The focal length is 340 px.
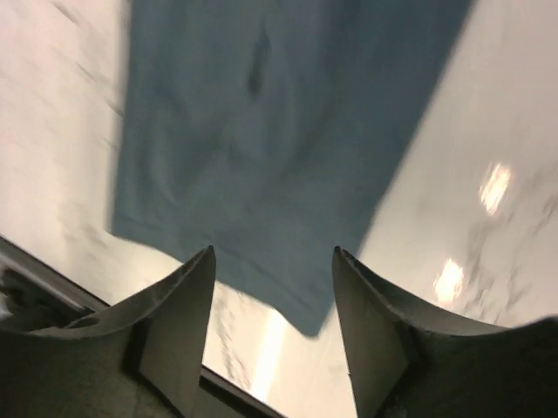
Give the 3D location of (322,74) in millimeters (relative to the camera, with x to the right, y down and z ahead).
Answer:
(28, -83, 209)

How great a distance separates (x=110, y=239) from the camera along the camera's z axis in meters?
0.34

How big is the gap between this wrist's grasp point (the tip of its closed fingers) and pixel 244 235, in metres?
0.12

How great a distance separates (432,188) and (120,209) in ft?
0.89

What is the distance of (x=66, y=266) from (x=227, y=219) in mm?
248

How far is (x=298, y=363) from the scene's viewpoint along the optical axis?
0.924ft

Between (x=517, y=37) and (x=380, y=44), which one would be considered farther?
(x=380, y=44)

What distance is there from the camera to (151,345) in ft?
0.24

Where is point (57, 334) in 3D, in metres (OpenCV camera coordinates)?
(-0.040, 0.023, 0.062)

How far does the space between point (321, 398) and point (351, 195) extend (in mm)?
177

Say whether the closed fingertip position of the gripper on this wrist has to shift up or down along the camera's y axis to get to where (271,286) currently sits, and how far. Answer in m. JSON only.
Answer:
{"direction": "down", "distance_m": 0.040}

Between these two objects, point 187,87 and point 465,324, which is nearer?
point 465,324

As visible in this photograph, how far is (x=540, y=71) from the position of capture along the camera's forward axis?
16.5cm

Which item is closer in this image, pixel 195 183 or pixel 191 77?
pixel 191 77

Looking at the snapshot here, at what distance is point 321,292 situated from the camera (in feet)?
0.83

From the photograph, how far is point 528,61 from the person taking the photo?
0.17 m

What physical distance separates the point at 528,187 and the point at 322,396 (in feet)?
0.71

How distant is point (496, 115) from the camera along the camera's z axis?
7.00 inches

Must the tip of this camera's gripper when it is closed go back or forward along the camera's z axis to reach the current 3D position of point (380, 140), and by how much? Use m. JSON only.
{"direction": "forward", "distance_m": 0.056}

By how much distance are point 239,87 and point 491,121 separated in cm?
15.6

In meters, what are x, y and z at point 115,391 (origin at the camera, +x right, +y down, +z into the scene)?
(-0.029, 0.032, 0.060)

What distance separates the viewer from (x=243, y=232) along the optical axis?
10.55 inches

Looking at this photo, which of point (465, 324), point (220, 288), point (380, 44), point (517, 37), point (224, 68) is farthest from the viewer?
point (220, 288)

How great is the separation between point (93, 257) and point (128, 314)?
33.1cm

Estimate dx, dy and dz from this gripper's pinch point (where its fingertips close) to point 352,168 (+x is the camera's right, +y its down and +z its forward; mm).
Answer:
(50, -47, 68)

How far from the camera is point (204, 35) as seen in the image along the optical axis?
0.778ft

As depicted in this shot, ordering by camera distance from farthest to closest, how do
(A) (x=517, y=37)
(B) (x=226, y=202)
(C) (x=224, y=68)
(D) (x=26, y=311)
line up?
(D) (x=26, y=311) > (B) (x=226, y=202) > (C) (x=224, y=68) > (A) (x=517, y=37)
